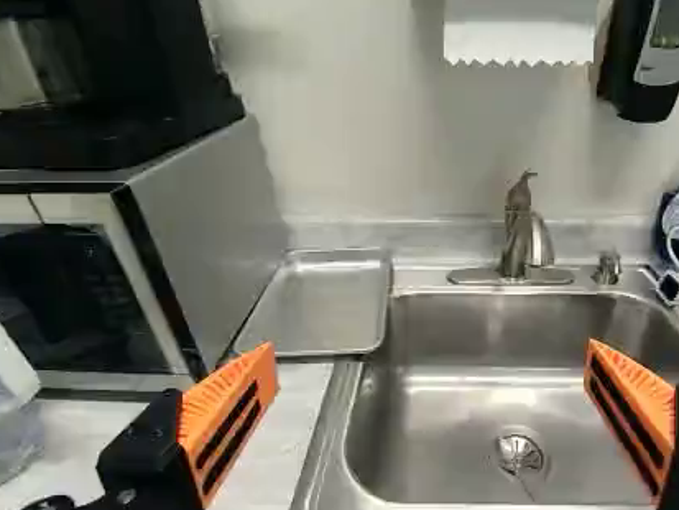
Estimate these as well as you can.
Q: Is the coffee machine at (51, 7) at a shallower depth than the steel sink at (462, 468)?
A: yes
Q: Is the faucet at (521, 229) at a shallower depth than the shallow metal tray at (319, 303)?
A: yes
Q: Is pixel (28, 341) at a shallower depth than pixel (521, 142)?
A: yes
Q: Is pixel (20, 216) at a shallower depth than pixel (569, 241)?
A: yes
Q: Along the viewing direction, how far away is pixel (38, 459)?
A: 22.4 inches
Q: How far does the camera sit from pixel (40, 119)?
A: 22.6 inches
Q: Can you tell how far pixel (56, 171) is from the camera?
A: 20.2 inches
